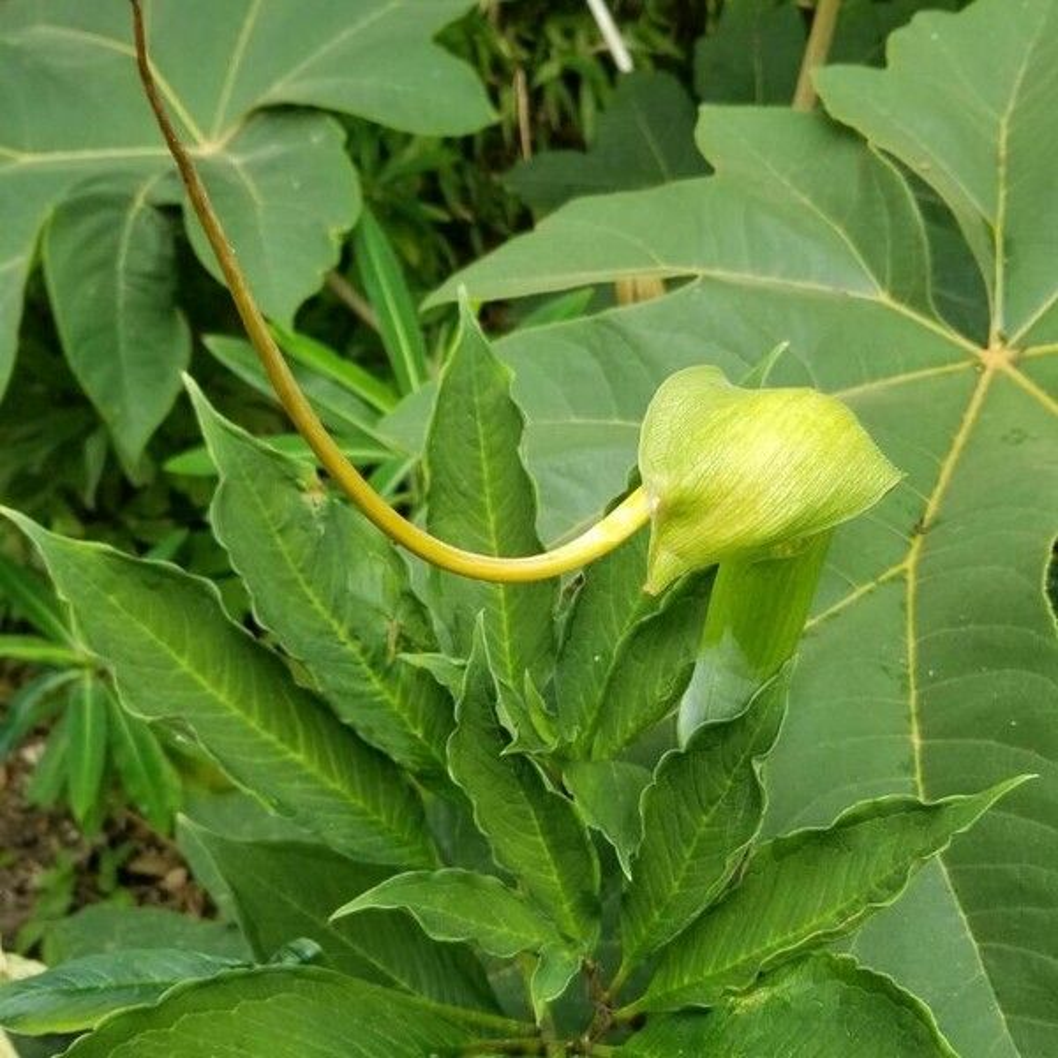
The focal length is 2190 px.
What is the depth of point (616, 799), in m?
0.547
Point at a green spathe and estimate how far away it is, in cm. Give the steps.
Location: (748, 469)
Edge pixels: (644, 485), (880, 452)
Size in the image = √((880 − 644)² + (485 − 452)²) = 238 px
True size ≈ 5.3 cm
Distance from the camera = focal length × true size ÷ size in the image = 2190 × 5.3 ÷ 238 = 48.8 cm
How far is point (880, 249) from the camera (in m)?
0.715
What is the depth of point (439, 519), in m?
0.560
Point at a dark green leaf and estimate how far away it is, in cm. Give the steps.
Location: (810, 893)
Edge pixels: (637, 1005), (1018, 780)
Size in the image = √((1018 − 637)² + (1005 − 780)²) = 442 px
True size ≈ 10.1 cm
Distance from the camera = focal length × true size ÷ size in the image = 2190 × 10.1 ÷ 442 = 50.0 cm
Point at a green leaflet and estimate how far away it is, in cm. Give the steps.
Location: (487, 508)
Edge pixels: (462, 311), (515, 692)
Size in the image = √((515 − 462)² + (692 − 311)²) = 385 px
True size ≈ 9.8 cm
Distance from the camera = focal length × true size ÷ size in the image = 2190 × 9.8 ÷ 385 = 55.7 cm
